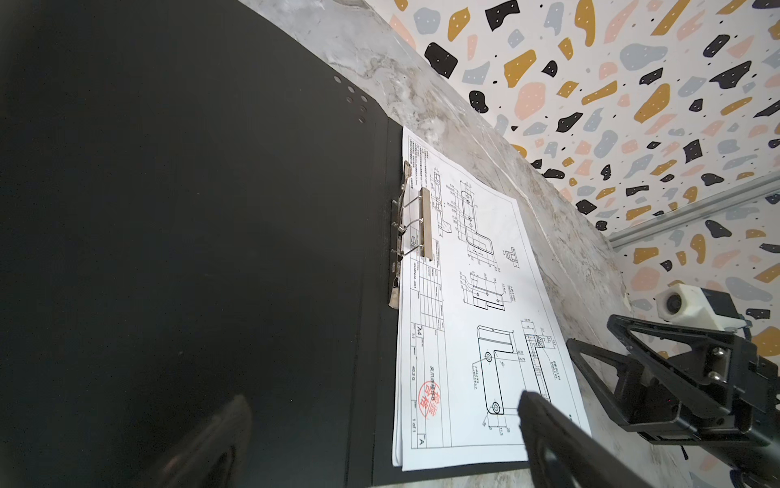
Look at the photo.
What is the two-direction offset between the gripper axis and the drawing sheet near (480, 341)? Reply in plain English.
To line the gripper up with the drawing sheet near (480, 341) in its own frame, it should move 3.7 inches to the right and 3.8 inches down.

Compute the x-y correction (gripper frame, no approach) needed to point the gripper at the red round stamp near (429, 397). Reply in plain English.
The in-plane displacement from the gripper axis to the red round stamp near (429, 397) amounts to 1.4 inches to the right and 3.6 inches down.

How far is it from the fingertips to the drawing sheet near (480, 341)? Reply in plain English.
About 7.6 inches from the drawing sheet near (480, 341).

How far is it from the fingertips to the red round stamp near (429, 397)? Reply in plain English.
About 4.8 inches from the red round stamp near (429, 397).

